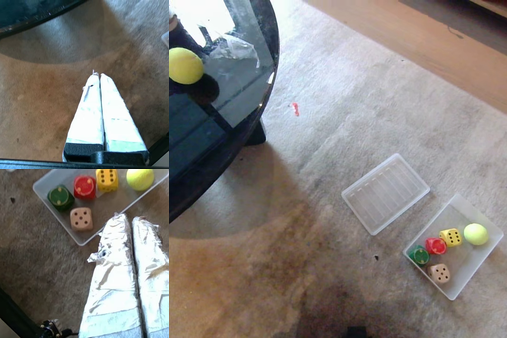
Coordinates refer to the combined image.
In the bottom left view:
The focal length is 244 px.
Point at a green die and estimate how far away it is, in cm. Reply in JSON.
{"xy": [59, 198], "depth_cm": 57.5}
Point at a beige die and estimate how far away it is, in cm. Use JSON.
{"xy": [81, 218], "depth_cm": 57.5}
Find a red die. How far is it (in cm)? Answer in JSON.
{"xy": [84, 187], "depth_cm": 57.9}
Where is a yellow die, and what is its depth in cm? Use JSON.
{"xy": [106, 178], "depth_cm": 57.9}
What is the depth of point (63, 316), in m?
0.608
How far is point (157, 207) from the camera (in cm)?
62.8
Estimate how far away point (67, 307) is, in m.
0.609
